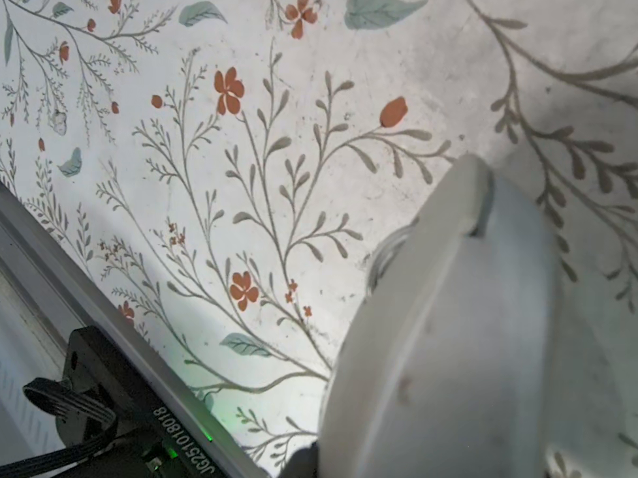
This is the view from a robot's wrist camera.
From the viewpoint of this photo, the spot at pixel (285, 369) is 18.2 centimetres away.
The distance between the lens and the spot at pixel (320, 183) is 16.4 centimetres.
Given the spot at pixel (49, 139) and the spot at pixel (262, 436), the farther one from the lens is the spot at pixel (49, 139).
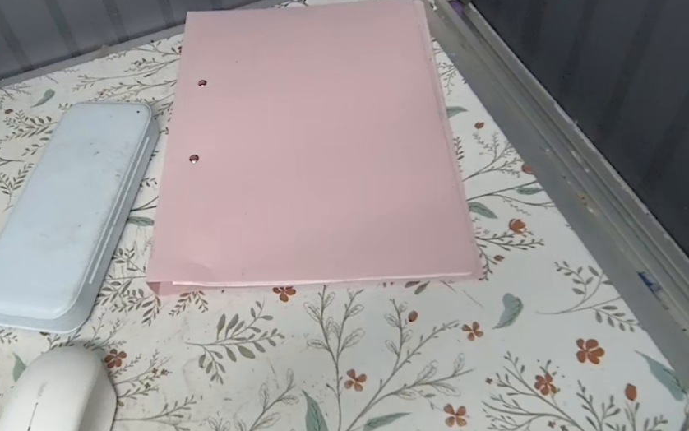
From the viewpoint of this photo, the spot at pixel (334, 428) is 34.7 centimetres away.
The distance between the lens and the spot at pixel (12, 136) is 50.9 centimetres.
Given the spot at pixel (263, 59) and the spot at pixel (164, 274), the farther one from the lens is the spot at pixel (263, 59).
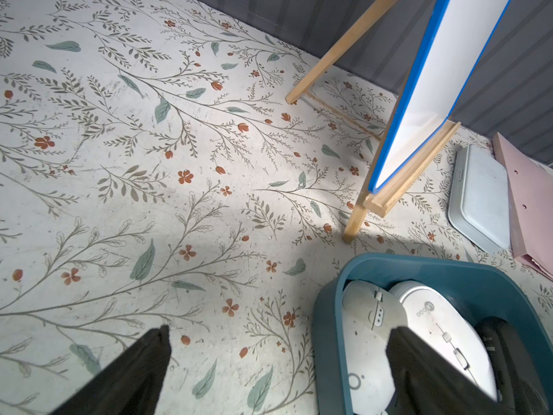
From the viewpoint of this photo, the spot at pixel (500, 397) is 21.7 centimetres away.
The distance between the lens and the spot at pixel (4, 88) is 22.8 centimetres.
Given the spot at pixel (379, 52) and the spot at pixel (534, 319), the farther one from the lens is the spot at pixel (379, 52).
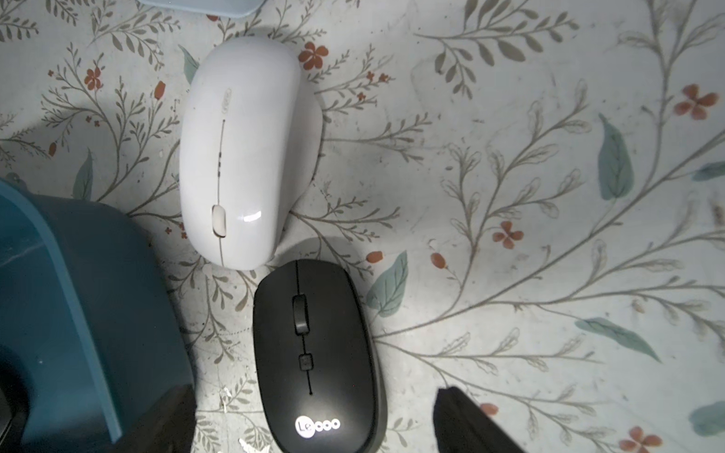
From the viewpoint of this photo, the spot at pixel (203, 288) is 17.3 centimetres away.
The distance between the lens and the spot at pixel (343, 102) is 16.3 centimetres.
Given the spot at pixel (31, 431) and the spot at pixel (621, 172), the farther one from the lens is the spot at pixel (31, 431).
